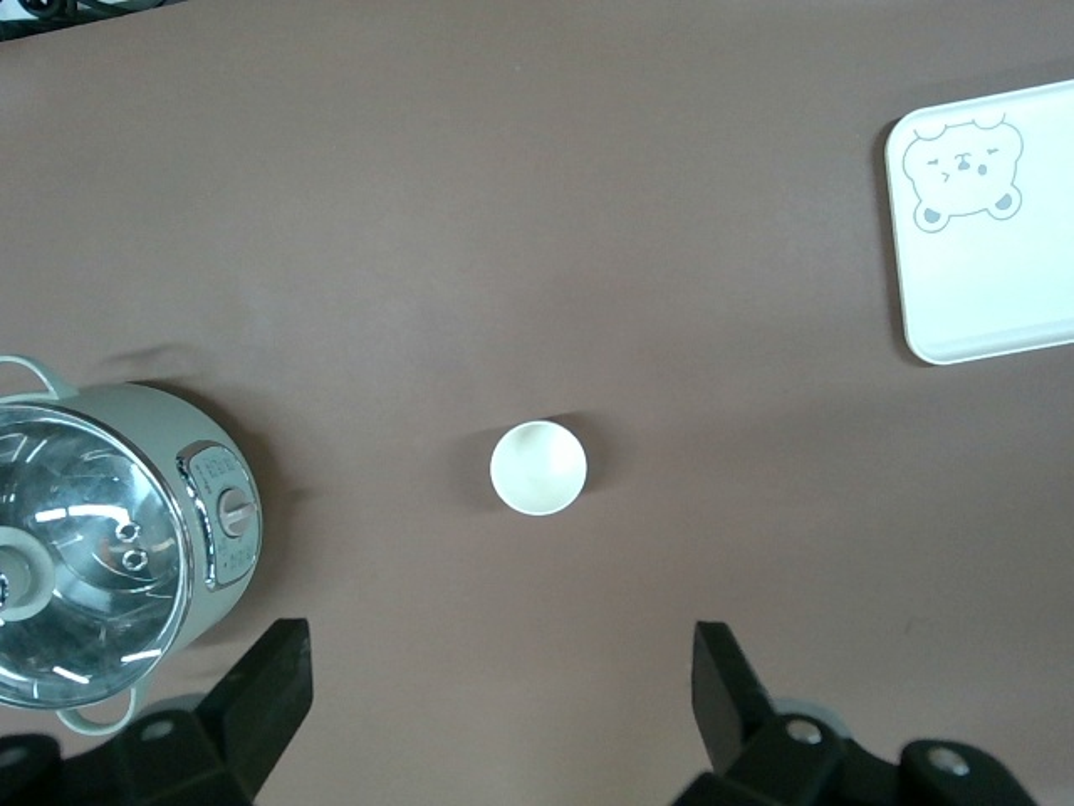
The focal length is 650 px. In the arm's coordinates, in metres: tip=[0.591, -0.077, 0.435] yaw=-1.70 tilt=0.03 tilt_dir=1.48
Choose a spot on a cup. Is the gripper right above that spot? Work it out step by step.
Cup: pixel (539, 460)
Where the gripper would land: (544, 441)
Offset right in the image ≈ -0.005 m
Offset up in the image ≈ -0.018 m
Image right, in the arm's axes = (cos(yaw), sin(yaw)) = (cos(-1.70), sin(-1.70)) = (-0.129, -0.992)
Image up, in the arm's axes = (-sin(yaw), cos(yaw)) = (0.992, -0.129)
Move = offset right × image right + offset up × image up = -0.005 × (-0.129, -0.992) + (-0.018) × (0.992, -0.129) = (-0.017, 0.007) m
New position = tip + move = (0.591, -0.077) + (-0.017, 0.007) = (0.574, -0.070) m
Distance to move = √((-0.017)² + 0.007²) = 0.018 m
Lined up (within 0.02 m)? 0.018 < 0.02, so yes
